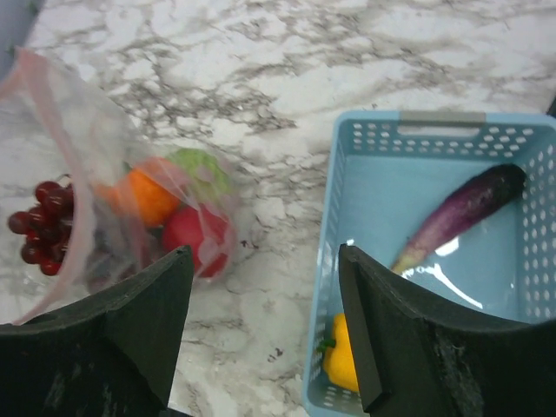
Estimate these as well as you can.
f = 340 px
Going by the photo, to move the yellow pepper to where the eggplant is, would you go right or left?
Right.
Which direction, right or left, takes the gripper closer to the light-blue perforated basket at pixel 398,162?
Right.
The light-blue perforated basket at pixel 398,162 won't move. To reach it, does the yellow pepper go up or down in the image?
Up.
